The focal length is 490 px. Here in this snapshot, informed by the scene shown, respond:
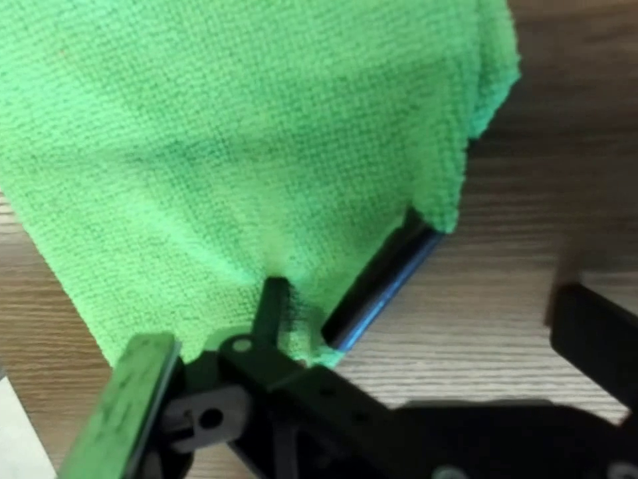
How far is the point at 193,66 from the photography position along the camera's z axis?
0.135 m

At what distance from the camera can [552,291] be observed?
0.490ft

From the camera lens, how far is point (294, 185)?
142mm

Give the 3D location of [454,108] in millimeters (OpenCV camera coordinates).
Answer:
(35, -34, 124)

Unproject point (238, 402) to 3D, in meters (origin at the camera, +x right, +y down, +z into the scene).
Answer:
(-0.018, 0.037, 0.112)

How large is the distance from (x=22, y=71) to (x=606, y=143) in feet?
0.540

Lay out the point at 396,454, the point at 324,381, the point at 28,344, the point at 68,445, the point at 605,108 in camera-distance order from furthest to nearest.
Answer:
the point at 68,445 > the point at 28,344 > the point at 605,108 > the point at 324,381 > the point at 396,454

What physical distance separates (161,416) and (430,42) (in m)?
0.106

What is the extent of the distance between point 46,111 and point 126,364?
8.5cm

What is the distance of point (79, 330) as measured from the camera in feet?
0.650

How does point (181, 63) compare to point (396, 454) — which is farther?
point (181, 63)

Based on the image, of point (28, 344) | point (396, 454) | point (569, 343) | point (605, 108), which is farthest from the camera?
point (28, 344)

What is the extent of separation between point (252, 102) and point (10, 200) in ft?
0.290

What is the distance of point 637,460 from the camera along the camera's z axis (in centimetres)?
6.9

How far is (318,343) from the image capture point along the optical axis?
159 mm

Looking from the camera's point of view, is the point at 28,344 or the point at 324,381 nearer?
the point at 324,381

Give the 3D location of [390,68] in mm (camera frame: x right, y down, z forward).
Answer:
(19, -45, 127)

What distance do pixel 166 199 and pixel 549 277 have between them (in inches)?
4.72

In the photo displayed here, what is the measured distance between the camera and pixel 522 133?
5.21 inches

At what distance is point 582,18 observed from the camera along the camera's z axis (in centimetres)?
11.9

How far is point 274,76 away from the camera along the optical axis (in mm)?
132

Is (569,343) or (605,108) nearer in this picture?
(605,108)

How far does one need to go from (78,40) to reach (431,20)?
9.5 cm
